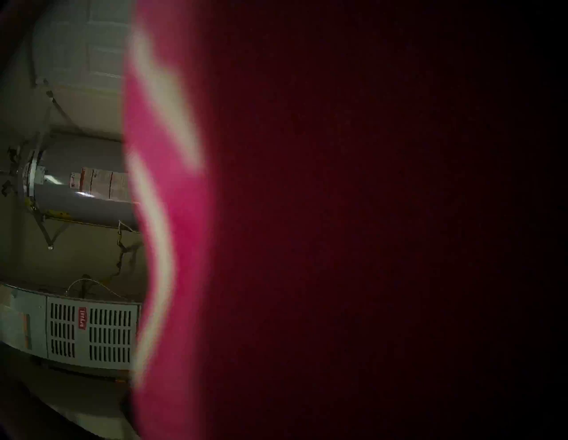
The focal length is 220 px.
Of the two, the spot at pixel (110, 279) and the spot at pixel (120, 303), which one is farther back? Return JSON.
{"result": "spot at pixel (110, 279)"}
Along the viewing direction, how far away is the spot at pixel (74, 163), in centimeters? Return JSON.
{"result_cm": 115.2}
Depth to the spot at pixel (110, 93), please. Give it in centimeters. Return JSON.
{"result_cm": 110.2}
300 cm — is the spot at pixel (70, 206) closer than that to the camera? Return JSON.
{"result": true}
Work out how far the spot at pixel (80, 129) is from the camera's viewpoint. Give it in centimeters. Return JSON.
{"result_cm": 129.6}
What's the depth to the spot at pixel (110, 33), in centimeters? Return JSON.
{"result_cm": 76.5}
